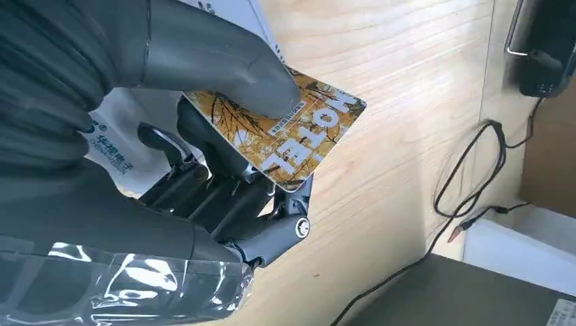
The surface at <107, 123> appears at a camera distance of 0.15 metres.
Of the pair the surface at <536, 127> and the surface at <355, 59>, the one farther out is the surface at <536, 127>.
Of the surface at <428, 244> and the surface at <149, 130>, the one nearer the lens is the surface at <149, 130>.
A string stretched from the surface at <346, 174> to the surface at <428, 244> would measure 0.25 metres.
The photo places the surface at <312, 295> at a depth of 0.33 metres.
